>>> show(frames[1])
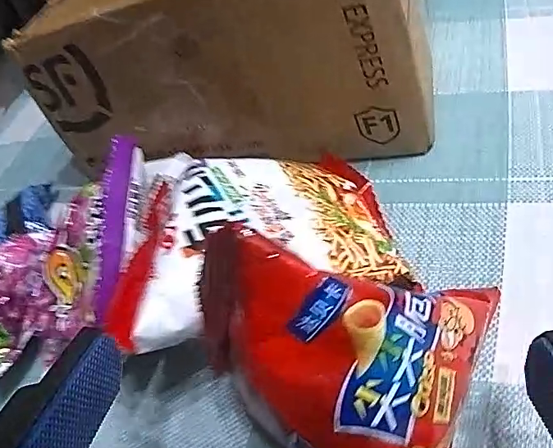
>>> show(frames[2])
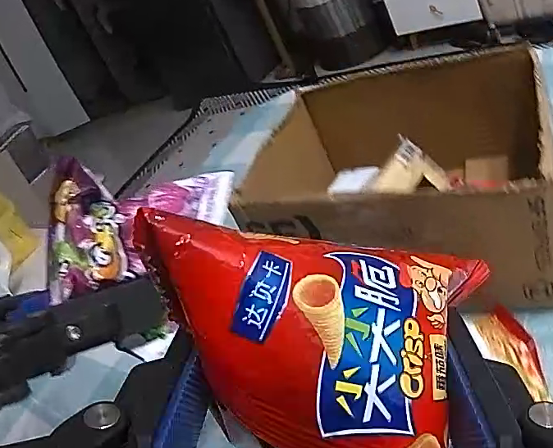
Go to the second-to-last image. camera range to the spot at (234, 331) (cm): 11.6
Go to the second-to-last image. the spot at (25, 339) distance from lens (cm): 20.4
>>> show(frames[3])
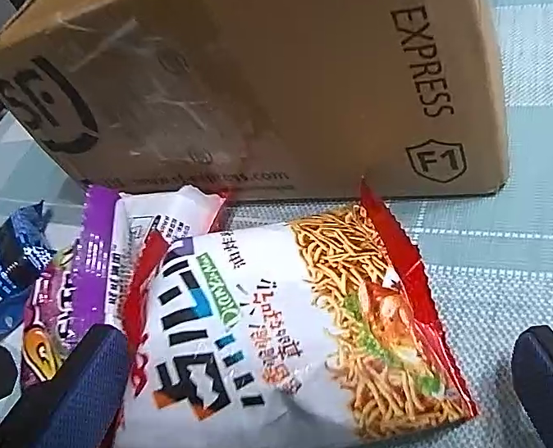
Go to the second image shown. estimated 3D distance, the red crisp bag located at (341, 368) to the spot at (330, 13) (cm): 196.8
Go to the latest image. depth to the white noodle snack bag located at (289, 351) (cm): 10.5
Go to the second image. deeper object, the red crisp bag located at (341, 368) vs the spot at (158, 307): spot at (158, 307)
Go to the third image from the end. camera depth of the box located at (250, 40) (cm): 18.4
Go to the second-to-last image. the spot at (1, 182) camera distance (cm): 124.7
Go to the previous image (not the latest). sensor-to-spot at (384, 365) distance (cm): 8.4
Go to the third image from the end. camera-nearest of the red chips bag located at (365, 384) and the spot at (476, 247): red chips bag located at (365, 384)
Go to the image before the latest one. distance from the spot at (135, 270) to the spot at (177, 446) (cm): 11.0
